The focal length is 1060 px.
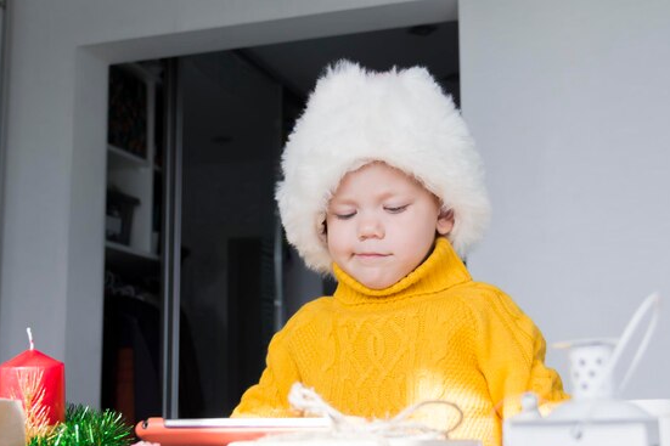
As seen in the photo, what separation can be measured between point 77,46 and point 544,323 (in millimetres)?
1807

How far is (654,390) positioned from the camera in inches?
108

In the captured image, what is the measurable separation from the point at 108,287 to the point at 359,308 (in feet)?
9.24

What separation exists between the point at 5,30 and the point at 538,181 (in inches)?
74.4

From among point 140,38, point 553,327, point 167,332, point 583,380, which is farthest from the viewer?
point 167,332

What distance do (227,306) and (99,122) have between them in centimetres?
127

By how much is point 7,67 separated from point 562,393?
2.94 meters

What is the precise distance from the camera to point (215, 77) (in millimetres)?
4437

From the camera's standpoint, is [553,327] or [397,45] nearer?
[553,327]

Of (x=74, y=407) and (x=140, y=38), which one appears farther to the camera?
(x=140, y=38)

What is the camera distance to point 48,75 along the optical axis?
11.8 ft

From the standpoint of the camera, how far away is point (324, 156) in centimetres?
130

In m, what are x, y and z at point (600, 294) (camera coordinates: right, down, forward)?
(0.71, 0.19, 2.84)

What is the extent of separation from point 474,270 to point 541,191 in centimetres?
29

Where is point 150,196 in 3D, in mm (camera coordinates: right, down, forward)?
(-724, -105, 4162)

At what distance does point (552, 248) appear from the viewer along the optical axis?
2.91 meters

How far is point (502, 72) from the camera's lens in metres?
3.06

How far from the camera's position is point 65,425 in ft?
3.34

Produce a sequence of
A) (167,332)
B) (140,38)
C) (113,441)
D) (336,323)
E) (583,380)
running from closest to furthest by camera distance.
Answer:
(583,380) < (113,441) < (336,323) < (140,38) < (167,332)

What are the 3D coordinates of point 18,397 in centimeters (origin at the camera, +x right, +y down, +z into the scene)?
(-31, 17, 105)

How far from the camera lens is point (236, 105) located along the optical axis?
4.60m

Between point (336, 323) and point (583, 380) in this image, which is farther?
point (336, 323)

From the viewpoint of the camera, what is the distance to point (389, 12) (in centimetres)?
321
